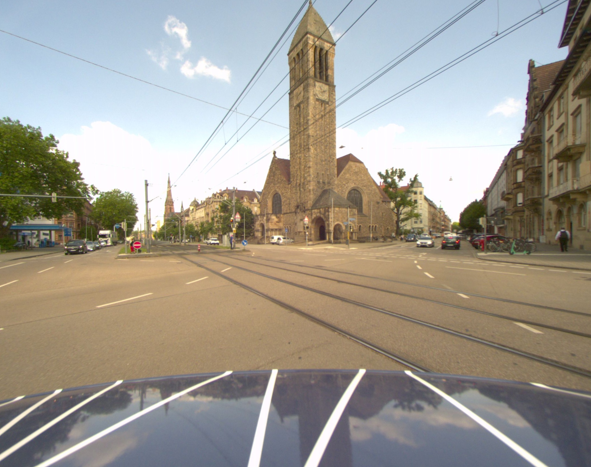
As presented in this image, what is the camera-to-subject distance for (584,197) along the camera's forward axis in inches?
831

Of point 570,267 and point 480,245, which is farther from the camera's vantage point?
point 480,245

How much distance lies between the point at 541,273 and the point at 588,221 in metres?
11.9

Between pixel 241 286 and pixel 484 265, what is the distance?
53.0ft

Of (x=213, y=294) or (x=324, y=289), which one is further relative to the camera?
(x=324, y=289)

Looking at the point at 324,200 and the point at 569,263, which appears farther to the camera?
the point at 324,200

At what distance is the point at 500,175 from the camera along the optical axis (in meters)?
72.3

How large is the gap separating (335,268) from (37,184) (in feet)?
151

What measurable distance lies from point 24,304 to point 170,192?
83.0 feet

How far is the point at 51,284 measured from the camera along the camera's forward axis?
9.51 metres

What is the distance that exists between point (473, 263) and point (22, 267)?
30.5 metres

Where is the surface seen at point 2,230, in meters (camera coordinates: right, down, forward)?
(-45.52, -0.48, 36.49)

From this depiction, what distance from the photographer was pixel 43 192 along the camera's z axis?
1391 inches

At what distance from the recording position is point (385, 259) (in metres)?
20.9

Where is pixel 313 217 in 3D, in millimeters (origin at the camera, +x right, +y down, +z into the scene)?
(3172, -2987, 50454)

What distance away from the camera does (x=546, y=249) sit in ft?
89.8

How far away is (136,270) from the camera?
1325 centimetres

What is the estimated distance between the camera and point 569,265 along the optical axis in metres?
15.7

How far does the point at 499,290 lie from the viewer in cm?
897

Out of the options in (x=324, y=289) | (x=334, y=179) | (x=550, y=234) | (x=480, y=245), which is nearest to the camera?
(x=324, y=289)

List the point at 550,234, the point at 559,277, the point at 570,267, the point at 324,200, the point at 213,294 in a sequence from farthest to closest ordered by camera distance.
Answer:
the point at 324,200, the point at 550,234, the point at 570,267, the point at 559,277, the point at 213,294

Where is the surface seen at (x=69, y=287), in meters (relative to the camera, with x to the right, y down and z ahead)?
(-8.23, 1.96, 8.68)

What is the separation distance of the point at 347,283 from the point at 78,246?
1324 inches
